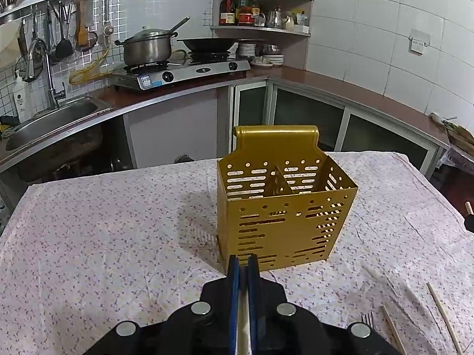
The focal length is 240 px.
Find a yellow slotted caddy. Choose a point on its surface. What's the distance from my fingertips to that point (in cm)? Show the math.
Where the fingertips would meet: at (241, 266), depth: about 13.1 cm
Yellow slotted caddy: at (281, 224), depth: about 26.4 cm
Forward = object depth - fingertip depth = 26.4 - 13.1 = 13.3 cm
Right of the fingertips: about 4.4 cm
Down from the fingertips: about -1.2 cm
Distance = sqrt(forward^2 + right^2 + down^2) = sqrt(13.3^2 + 4.4^2 + (-1.2)^2) = 14.1 cm
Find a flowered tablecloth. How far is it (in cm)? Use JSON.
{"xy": [96, 251], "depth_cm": 31.1}
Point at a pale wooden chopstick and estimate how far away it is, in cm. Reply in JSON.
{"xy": [243, 348], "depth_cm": 10.3}
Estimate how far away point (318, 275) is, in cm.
31.5
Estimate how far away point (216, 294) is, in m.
0.09
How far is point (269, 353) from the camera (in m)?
0.06
